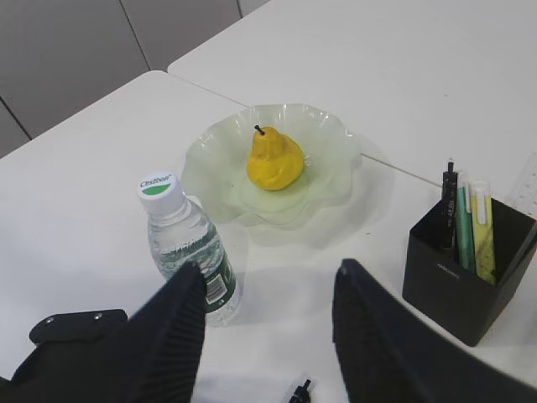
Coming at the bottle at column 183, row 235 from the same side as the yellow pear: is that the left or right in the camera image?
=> right
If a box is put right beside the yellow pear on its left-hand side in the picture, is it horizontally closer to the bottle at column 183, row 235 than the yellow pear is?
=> yes
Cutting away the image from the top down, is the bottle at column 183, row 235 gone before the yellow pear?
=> no
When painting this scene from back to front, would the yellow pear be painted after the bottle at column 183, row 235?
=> no
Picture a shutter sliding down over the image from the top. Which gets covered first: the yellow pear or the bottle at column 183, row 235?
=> the yellow pear
